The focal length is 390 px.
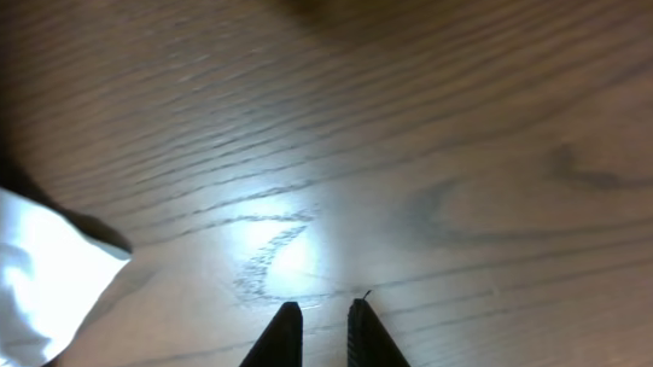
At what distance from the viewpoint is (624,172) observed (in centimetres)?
19.3

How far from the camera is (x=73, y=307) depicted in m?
0.208

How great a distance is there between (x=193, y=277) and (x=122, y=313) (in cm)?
4.8

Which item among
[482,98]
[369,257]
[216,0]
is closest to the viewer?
[216,0]

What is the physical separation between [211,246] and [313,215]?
54 millimetres

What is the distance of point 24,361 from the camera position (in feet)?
0.725

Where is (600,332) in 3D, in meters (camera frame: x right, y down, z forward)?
(0.166, 0.090, 0.234)

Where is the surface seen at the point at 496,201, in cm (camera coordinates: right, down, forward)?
(8.5, 0.9, 19.6)

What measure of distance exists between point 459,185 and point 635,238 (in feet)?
0.351

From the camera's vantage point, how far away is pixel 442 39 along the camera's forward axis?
0.542ft

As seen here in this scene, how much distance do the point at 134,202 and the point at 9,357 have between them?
12.6 cm

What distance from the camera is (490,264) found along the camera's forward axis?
211 millimetres

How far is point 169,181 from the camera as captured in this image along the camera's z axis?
0.603 ft

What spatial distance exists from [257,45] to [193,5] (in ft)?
0.094

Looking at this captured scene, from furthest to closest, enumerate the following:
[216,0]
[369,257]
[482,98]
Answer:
[369,257]
[482,98]
[216,0]

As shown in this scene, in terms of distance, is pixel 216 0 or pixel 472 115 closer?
pixel 216 0

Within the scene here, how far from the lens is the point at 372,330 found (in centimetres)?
7.6

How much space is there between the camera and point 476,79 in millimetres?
172

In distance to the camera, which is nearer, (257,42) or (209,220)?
(257,42)

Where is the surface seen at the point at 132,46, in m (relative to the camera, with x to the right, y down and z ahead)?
(-0.080, -0.056, 0.161)

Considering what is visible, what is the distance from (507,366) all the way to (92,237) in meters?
0.251

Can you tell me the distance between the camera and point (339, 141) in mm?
180

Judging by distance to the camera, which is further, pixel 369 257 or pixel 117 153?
pixel 369 257
